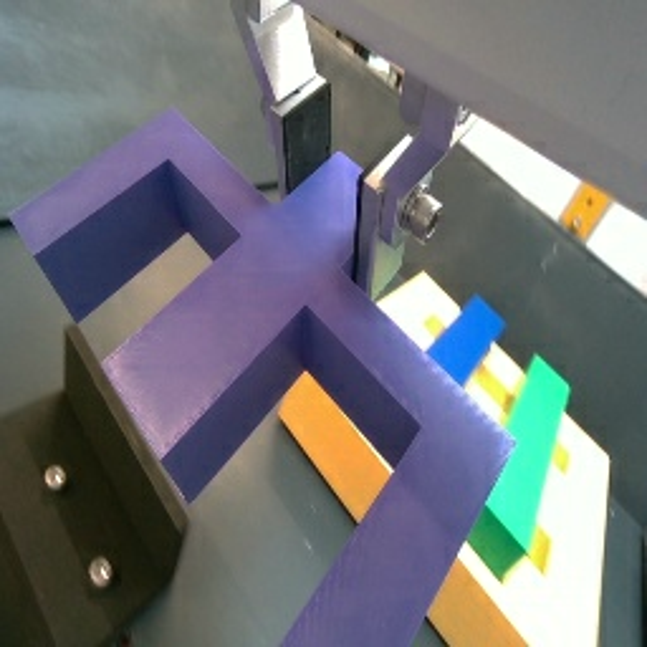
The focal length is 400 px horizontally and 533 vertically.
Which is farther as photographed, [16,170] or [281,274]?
[16,170]

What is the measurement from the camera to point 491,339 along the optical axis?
0.367 metres

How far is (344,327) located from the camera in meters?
0.117

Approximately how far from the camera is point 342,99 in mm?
573

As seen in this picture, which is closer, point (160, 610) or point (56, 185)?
point (56, 185)

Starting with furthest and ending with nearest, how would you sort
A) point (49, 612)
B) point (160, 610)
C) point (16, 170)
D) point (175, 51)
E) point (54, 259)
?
point (175, 51) → point (16, 170) → point (160, 610) → point (49, 612) → point (54, 259)

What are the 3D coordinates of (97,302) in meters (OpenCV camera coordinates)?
(-0.087, -0.006, 0.156)

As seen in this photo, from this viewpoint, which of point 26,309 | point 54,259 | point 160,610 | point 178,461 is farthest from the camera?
point 26,309

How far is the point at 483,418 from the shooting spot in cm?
10.5

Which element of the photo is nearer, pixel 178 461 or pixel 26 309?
pixel 178 461

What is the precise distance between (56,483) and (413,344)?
0.693 feet

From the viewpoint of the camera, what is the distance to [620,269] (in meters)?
0.461

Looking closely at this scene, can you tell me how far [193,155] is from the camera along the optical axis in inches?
5.89

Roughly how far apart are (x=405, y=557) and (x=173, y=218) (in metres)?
0.131

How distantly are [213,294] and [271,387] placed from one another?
29mm

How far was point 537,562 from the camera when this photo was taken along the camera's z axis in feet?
0.921

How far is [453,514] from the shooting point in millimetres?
94

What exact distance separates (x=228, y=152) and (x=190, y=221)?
1.209ft

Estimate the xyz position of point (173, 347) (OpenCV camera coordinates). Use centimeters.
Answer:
(-4.1, 0.5, 11.2)

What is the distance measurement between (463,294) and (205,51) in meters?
0.396

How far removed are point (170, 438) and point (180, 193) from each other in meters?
0.082

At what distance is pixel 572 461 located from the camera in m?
0.357

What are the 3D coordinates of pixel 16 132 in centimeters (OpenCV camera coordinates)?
(-25.2, -12.0, 32.8)
